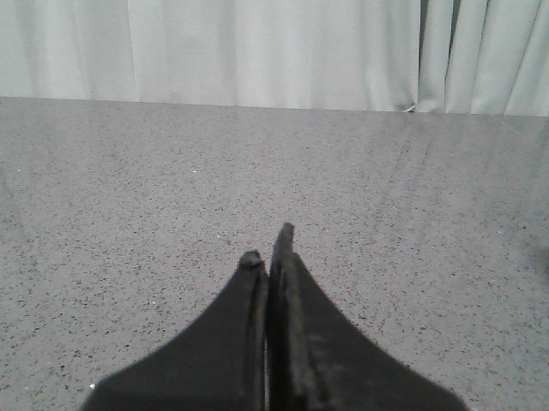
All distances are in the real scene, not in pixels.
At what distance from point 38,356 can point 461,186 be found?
0.50 metres

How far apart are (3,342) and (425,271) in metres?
0.35

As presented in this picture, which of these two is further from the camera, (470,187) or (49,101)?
(49,101)

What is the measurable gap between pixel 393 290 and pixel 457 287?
0.198ft

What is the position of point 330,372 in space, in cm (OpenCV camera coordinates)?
(0.8, 2.7, 6.2)

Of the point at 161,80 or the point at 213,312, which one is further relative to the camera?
the point at 161,80

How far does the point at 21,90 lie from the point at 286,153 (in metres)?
0.52

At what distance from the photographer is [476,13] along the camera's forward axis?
73.6 cm

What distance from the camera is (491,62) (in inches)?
30.49

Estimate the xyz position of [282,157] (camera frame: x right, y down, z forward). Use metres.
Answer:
(0.011, -0.041, 0.605)

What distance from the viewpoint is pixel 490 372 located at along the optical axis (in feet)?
0.99

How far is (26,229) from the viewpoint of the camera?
428 millimetres

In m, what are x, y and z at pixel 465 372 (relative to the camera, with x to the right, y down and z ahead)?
(0.135, 0.132, 0.302)

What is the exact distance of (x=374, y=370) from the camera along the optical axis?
64 millimetres

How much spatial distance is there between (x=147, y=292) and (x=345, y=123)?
49.0cm

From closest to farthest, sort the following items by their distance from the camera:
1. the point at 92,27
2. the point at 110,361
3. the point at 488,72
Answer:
the point at 110,361
the point at 92,27
the point at 488,72

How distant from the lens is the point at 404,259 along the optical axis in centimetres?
41.1

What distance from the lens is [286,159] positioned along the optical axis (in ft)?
1.97

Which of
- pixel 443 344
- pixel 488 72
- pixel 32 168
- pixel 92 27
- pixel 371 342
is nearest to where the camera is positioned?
pixel 371 342

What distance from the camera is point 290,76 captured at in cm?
78.0

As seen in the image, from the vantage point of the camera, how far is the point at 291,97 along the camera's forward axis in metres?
0.80

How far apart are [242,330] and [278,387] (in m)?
0.01

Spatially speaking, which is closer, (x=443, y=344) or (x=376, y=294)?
(x=443, y=344)
